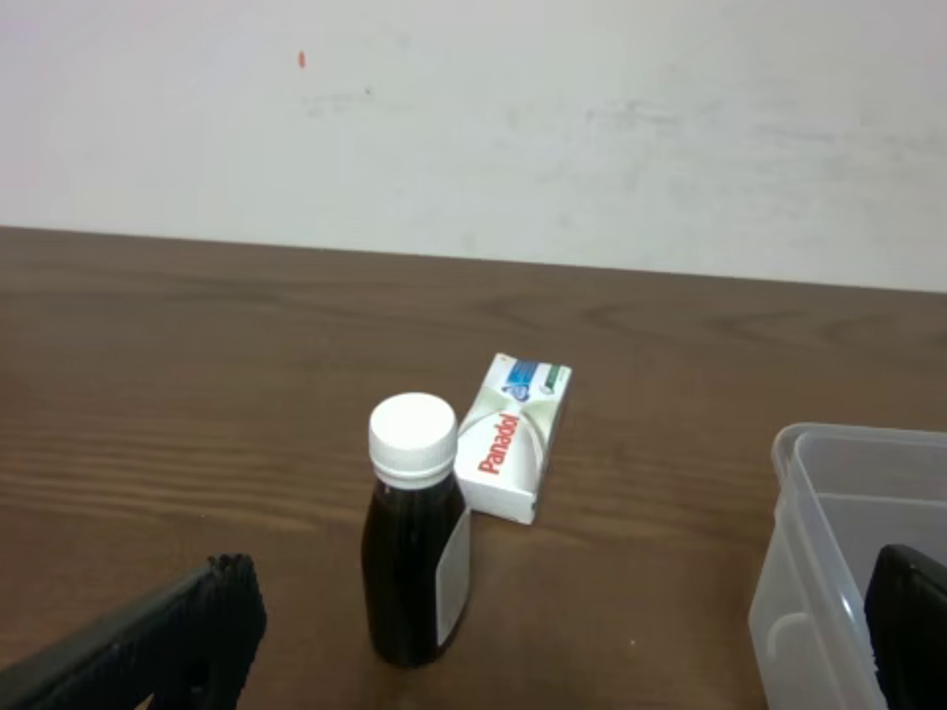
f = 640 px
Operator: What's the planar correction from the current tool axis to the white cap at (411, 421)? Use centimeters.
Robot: To center the white cap at (411, 421) on the tool axis, the gripper moves 5cm to the left and 4cm down.
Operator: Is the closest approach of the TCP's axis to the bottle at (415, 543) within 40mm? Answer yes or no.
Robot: no
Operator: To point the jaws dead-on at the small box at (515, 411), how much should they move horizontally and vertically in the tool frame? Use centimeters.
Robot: In the gripper frame, pointing the fingers straight at the small box at (515, 411) calls for a shift of 2cm to the left and 12cm down.
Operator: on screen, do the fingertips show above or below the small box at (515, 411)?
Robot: In the shot, the fingertips are below the small box at (515, 411).
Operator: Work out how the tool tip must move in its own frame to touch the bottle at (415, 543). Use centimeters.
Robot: The hand-frame displacement from the fingertips to the bottle at (415, 543) is 5cm to the left, 9cm down and 10cm forward.
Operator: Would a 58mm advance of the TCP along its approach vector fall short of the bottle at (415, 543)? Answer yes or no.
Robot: yes
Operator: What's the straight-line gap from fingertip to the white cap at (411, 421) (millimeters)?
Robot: The fingertips are 132mm from the white cap at (411, 421).
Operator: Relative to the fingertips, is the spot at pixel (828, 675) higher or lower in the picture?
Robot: In the picture, the spot at pixel (828, 675) appears lower than the fingertips.
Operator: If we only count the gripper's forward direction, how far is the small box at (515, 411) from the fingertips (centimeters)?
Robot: That'd be 25cm.
